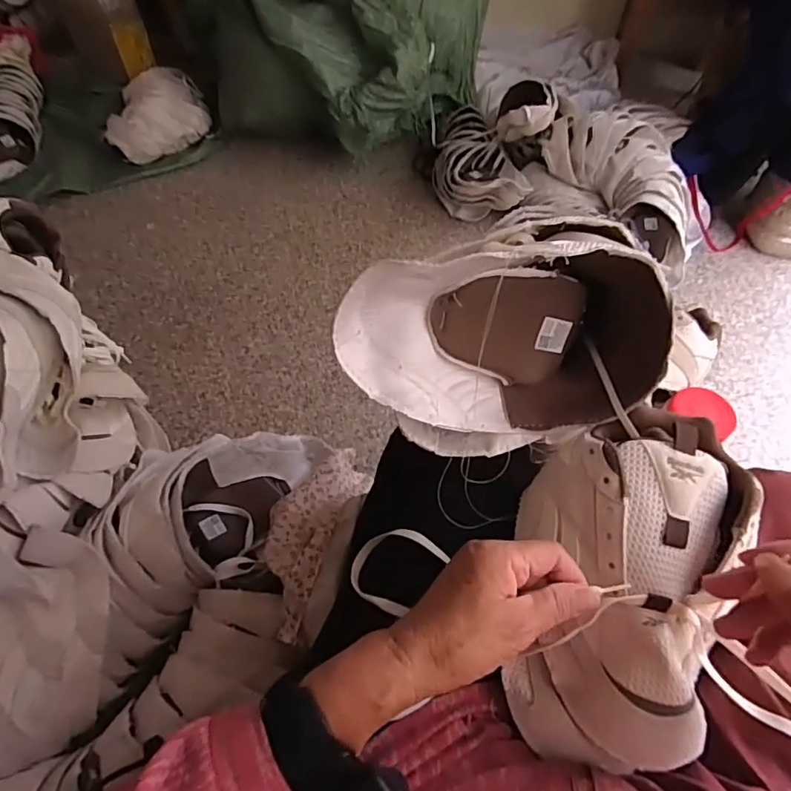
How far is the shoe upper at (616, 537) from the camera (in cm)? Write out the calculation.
Endpoints: (664, 412), (576, 761)
Real size ≈ 24.2 cm
Apparent size = √((664 - 576)² + (761 - 412)²) = 360 px
Focal length ≈ 520 px
Depth = focal length × real size / apparent size = 520 × 24.2 / 360 = 35.0 cm
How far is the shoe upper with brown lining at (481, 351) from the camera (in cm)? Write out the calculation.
Endpoints: (347, 375), (668, 285)
Real size ≈ 24.7 cm
Apparent size = √((668 - 347)² + (375 - 285)²) = 333 px
Depth = focal length × real size / apparent size = 520 × 24.7 / 333 = 38.6 cm
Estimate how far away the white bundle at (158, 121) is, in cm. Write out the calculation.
Endpoints: (107, 140), (200, 91)
Real size ≈ 27.7 cm
Apparent size = √((200 - 107)² + (140 - 91)²) = 105 px
Depth = focal length × real size / apparent size = 520 × 27.7 / 105 = 137.2 cm
